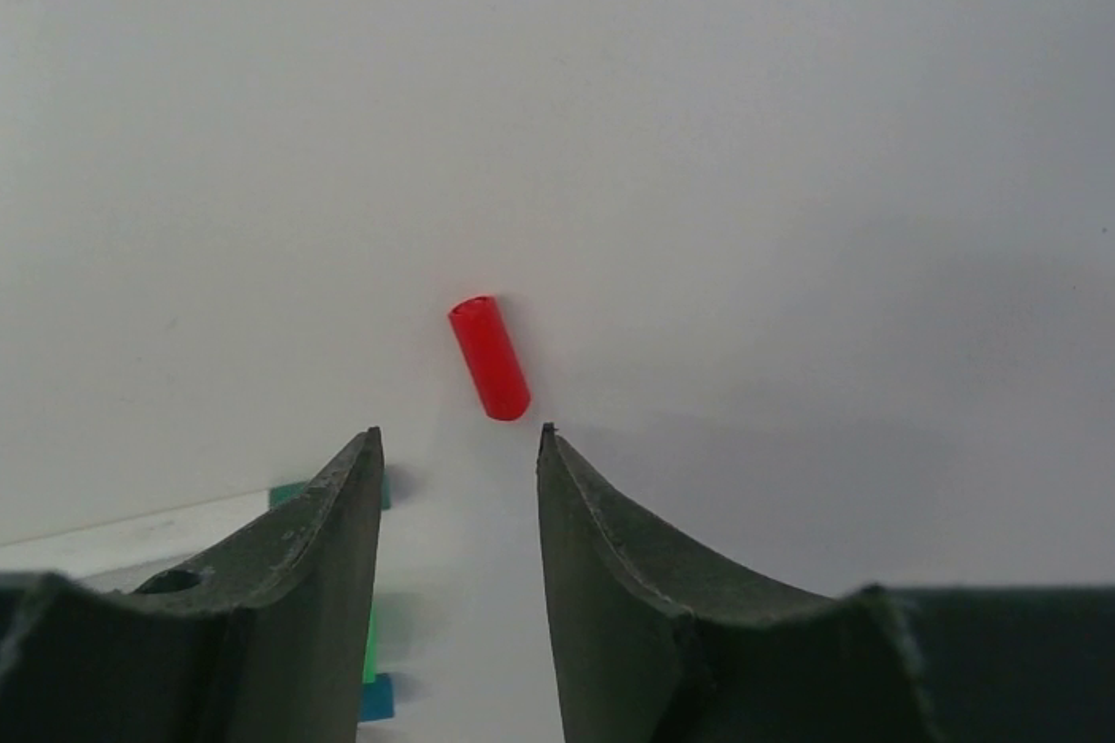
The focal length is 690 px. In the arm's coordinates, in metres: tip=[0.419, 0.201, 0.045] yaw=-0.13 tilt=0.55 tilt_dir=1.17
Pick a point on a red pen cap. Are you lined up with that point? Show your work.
Red pen cap: at (474, 318)
Spot straight below the gripper: (441, 387)
Error right in the picture ≈ 0.008 m
Error up in the picture ≈ 0.020 m
Picture right, in the arm's axes = (cos(yaw), sin(yaw)) = (cos(-0.13), sin(-0.13)) = (0.992, -0.130)
Picture up, in the arm's axes = (-sin(yaw), cos(yaw)) = (0.130, 0.992)
Move = error right × picture right + error up × picture up = 0.008 × (0.992, -0.130) + 0.020 × (0.130, 0.992) = (0.011, 0.019) m
Target = tip + move = (0.419, 0.201) + (0.011, 0.019) = (0.430, 0.220) m
Length of the move = √(0.011² + 0.019²) = 0.022 m
Lined up (within 0.02 m)? 0.022 ≥ 0.02, so no
